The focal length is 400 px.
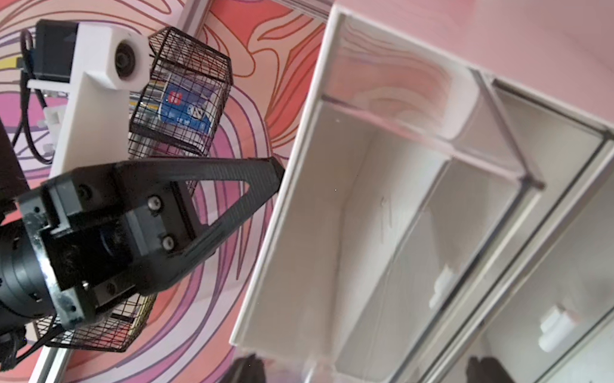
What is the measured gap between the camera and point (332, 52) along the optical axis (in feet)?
0.364

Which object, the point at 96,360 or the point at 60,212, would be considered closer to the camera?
the point at 60,212

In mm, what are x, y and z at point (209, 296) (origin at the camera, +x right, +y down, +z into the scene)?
(-138, 142, 649)

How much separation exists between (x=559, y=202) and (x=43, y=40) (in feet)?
0.855

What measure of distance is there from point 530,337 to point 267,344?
0.116 metres

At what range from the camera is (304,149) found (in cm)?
13.4

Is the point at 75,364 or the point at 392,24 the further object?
the point at 75,364

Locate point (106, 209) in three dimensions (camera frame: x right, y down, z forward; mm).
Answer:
(-97, 7, 220)

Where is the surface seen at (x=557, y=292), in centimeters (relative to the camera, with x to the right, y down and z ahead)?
(9.8, 3.7, 14.7)

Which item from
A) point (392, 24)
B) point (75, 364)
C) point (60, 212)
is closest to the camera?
point (392, 24)

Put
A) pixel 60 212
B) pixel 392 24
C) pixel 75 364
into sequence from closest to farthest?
1. pixel 392 24
2. pixel 60 212
3. pixel 75 364

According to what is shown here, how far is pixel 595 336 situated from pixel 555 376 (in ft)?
0.094

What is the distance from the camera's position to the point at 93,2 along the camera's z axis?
0.650 metres

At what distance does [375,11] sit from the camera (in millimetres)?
114

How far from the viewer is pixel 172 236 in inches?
9.12

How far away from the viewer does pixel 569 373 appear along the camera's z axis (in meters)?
0.168

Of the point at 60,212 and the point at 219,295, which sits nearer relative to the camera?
the point at 60,212

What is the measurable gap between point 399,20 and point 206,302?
0.594 m

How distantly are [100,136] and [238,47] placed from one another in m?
0.455

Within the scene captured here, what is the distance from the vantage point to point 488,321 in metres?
0.159

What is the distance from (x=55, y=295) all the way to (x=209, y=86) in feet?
1.263

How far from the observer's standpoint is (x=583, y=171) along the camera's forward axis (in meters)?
0.114

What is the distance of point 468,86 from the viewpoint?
107 millimetres
